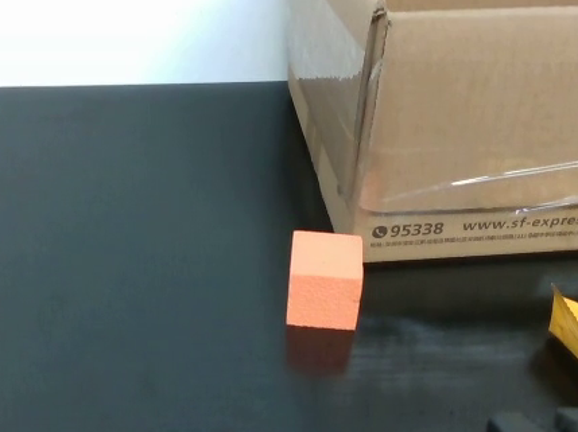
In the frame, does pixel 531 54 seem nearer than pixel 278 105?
Yes

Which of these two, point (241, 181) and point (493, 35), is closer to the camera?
point (493, 35)

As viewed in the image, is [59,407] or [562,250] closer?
[59,407]

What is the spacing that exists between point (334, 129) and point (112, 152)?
17.4cm

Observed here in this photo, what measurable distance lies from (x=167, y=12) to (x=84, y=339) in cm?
30.0

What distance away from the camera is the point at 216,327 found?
0.424 metres

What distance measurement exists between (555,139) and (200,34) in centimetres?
30.5

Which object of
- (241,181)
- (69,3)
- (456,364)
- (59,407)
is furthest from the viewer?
(69,3)

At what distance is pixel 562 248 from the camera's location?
485mm

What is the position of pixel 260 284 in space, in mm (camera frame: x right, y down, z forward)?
(-16, 39, 454)

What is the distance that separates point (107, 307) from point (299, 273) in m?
0.108

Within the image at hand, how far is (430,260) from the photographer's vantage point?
47.9cm

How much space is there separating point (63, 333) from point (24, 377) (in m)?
0.034

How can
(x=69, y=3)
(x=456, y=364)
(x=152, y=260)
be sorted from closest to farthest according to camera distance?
(x=456, y=364) < (x=152, y=260) < (x=69, y=3)

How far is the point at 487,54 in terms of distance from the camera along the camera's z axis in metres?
0.389

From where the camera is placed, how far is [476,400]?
39.4cm

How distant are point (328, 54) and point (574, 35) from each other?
0.138m

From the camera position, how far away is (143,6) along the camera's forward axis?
0.613 metres

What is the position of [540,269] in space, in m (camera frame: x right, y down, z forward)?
(0.143, 0.031, 0.477)

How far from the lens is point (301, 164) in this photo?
1.823 feet

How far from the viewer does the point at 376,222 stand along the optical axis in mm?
448

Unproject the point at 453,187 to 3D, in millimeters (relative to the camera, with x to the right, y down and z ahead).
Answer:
(86, -15, 438)

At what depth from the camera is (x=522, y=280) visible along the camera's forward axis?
0.468 m
